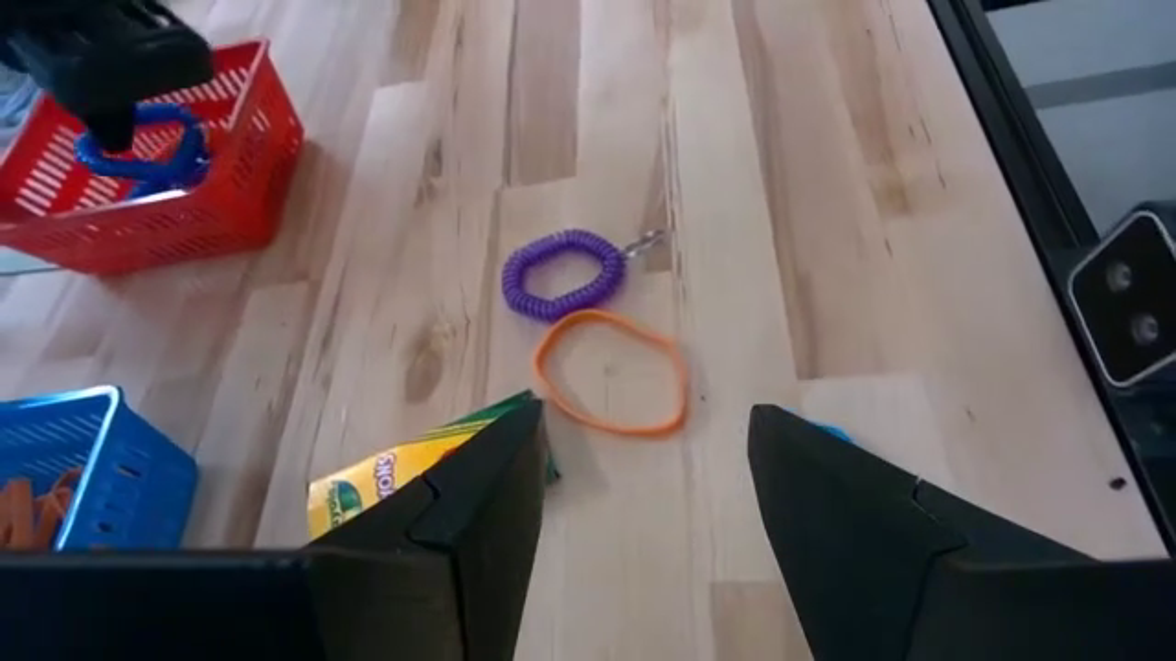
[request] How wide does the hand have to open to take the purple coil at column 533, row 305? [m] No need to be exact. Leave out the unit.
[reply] 0.06
